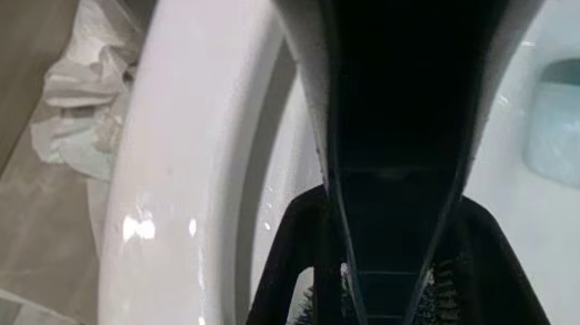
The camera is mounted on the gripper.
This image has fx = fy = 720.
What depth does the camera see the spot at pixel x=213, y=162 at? Approximately 280 mm.
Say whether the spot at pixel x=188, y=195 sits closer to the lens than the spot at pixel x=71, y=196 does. Yes
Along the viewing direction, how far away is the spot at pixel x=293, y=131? Depth: 314 mm.
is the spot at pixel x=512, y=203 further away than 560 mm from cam No
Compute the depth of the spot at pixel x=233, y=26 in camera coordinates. The depth is 298 mm.
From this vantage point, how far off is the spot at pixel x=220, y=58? Maybe 295 mm.
